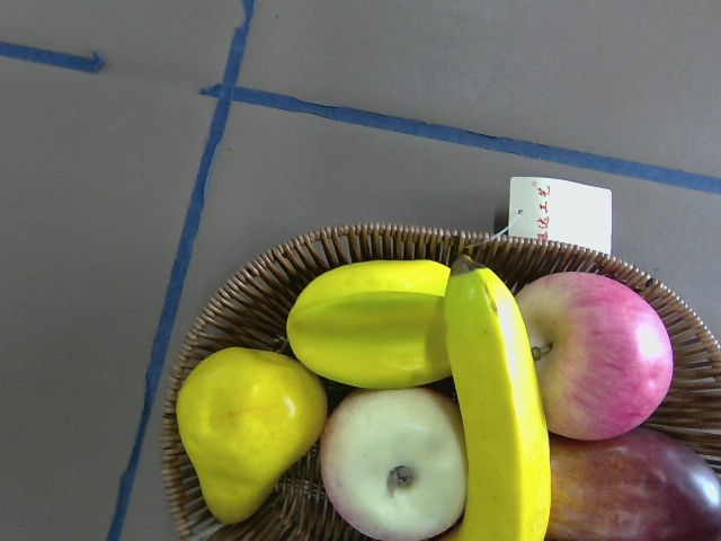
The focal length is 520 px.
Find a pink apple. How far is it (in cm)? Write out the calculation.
Pixel: (599, 338)
Edges: (581, 271), (621, 433)
Size in the image = sqrt((621 - 581)^2 + (433 - 271)^2) = 167 px
Physical size: about 7.8 cm
Distance from the camera = focal length * physical size / size in the image = 520 * 7.8 / 167 = 24.3 cm
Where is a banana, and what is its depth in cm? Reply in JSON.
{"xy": [487, 337], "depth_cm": 22.7}
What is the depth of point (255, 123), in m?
0.34
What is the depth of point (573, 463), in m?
0.26
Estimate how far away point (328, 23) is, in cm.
34.8
